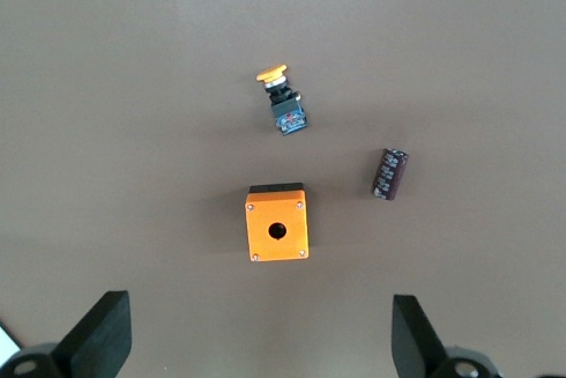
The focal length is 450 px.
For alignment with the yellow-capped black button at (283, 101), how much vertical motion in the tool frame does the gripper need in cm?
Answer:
6.6 up
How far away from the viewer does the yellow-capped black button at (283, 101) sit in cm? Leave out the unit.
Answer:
54.1
